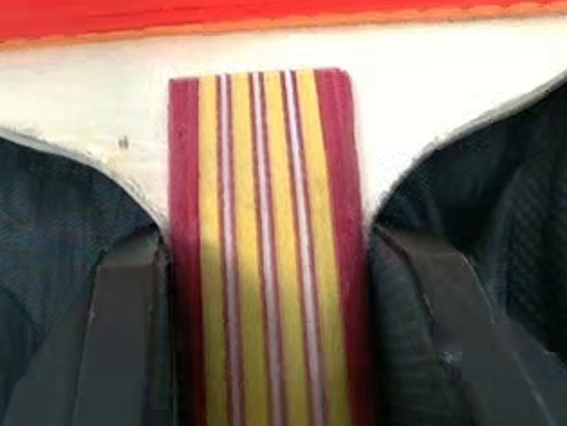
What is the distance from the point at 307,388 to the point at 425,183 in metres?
0.04

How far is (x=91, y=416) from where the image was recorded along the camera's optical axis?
0.200 ft

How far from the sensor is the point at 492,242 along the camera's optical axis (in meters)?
0.10

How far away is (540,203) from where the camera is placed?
4.12 inches

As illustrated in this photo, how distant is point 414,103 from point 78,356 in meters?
0.06

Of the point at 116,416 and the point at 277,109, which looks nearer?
the point at 116,416

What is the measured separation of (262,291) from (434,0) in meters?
0.05

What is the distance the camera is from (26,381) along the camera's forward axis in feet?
0.21

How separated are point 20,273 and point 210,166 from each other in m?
0.04

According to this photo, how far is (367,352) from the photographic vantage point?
0.277 feet

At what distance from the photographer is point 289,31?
0.339 ft

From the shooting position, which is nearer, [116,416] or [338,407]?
[116,416]

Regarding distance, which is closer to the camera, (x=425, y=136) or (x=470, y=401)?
(x=470, y=401)

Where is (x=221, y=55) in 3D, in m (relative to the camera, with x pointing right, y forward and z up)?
(-0.009, 0.102, 0.023)

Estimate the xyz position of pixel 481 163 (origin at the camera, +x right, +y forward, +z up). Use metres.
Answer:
(0.028, 0.108, 0.007)

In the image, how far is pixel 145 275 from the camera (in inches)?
2.84

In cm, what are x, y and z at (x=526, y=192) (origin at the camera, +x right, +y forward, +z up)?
(3.4, 10.5, 0.3)

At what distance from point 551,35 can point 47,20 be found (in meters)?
0.07

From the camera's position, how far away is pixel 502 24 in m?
0.10

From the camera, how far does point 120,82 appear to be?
0.331 ft

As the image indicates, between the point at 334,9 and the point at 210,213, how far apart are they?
3.6 cm
